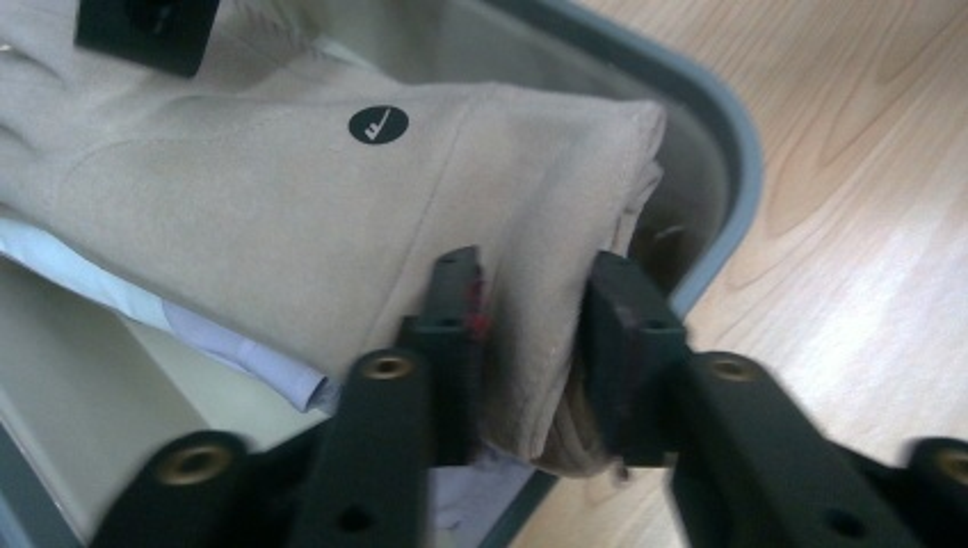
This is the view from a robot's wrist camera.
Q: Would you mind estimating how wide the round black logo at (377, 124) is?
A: Approximately 1.4 centimeters.
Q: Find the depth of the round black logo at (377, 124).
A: Approximately 12.2 centimeters.
